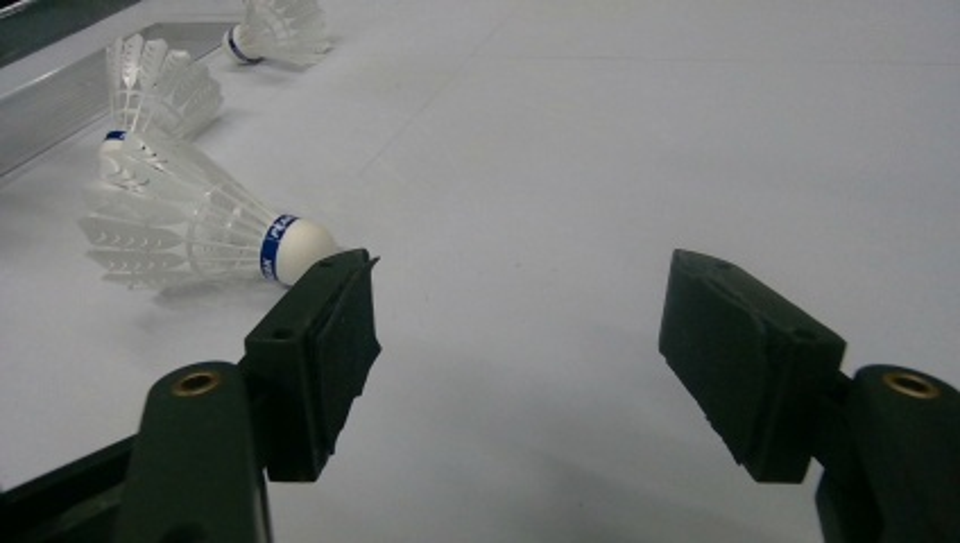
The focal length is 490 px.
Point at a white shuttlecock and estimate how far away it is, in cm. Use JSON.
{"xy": [281, 30], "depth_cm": 34.6}
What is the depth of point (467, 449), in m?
0.135
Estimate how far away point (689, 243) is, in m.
0.176
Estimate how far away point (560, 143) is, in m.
0.232
